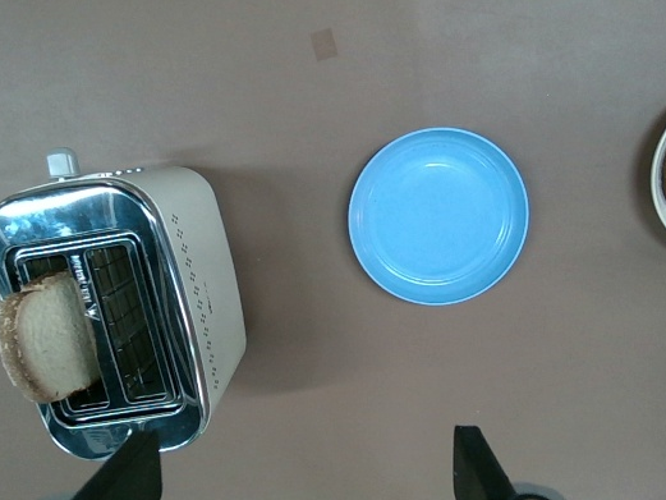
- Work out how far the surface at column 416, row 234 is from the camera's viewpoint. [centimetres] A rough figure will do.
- 57 cm
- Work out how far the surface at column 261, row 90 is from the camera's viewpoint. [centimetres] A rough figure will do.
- 54 cm
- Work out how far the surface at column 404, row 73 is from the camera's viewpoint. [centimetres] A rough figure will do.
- 54 cm
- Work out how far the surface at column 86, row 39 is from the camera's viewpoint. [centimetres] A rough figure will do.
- 54 cm
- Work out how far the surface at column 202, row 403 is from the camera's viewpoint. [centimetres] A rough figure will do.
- 44 cm
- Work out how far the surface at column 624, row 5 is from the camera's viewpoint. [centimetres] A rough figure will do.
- 51 cm
